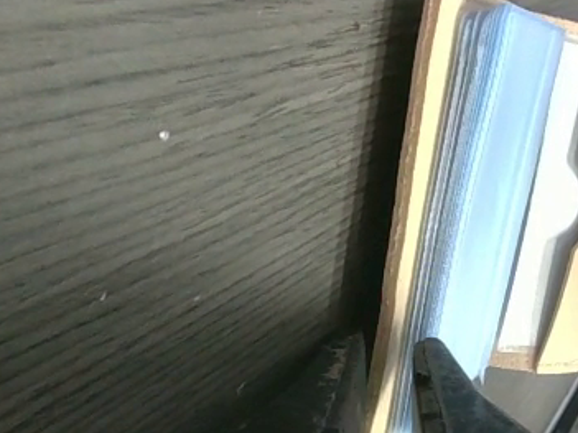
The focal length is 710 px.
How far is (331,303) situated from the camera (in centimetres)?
14.0

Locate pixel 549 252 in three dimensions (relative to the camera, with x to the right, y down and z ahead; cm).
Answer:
(6.3, 0.9, 16.6)

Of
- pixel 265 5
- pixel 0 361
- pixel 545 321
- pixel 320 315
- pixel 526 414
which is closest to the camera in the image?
pixel 0 361

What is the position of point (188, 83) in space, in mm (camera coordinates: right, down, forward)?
(-12, -17, 93)

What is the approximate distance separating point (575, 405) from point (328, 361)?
1.350 ft

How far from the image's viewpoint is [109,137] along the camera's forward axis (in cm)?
8.5

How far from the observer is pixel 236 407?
122 mm

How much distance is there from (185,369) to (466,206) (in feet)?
0.228

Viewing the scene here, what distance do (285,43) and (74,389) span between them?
5.6cm

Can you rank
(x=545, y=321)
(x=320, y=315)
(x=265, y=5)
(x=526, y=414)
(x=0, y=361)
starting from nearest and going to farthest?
1. (x=0, y=361)
2. (x=265, y=5)
3. (x=320, y=315)
4. (x=545, y=321)
5. (x=526, y=414)

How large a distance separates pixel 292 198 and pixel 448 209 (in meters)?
0.041

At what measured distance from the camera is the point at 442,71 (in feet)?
0.445

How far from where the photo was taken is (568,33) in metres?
0.155

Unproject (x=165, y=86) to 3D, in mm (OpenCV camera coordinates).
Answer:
(-14, -16, 91)

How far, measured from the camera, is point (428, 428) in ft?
0.295

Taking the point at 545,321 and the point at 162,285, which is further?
the point at 545,321

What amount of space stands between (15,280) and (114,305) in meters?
0.015

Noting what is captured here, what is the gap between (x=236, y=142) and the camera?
104 mm

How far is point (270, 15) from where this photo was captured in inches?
4.07

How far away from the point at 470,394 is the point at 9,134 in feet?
0.229

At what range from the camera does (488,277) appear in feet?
0.509

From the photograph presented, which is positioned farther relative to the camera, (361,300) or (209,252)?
(361,300)

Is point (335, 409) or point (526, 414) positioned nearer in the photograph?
point (335, 409)
